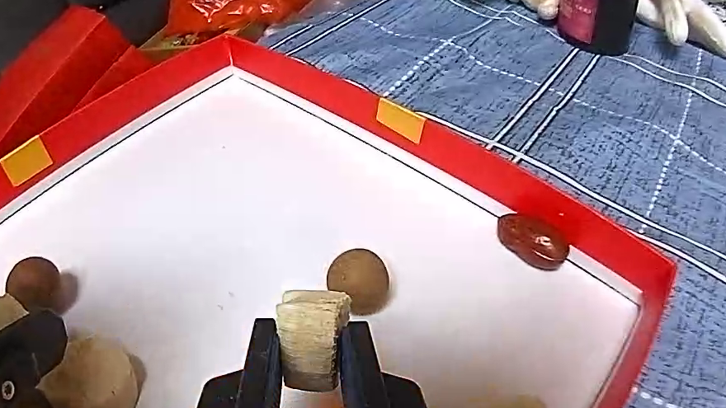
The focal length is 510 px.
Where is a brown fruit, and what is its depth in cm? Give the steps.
Position in the image: (359, 271)
Endpoints: (336, 256), (384, 303)
Apparent size = √((384 − 336)² + (303 − 256)²) = 67 px
Real size ≈ 2.3 cm
Depth = focal length × real size / apparent size = 510 × 2.3 / 67 = 17.5 cm
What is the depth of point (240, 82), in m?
0.292
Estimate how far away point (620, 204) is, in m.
0.206
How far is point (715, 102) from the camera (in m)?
0.245
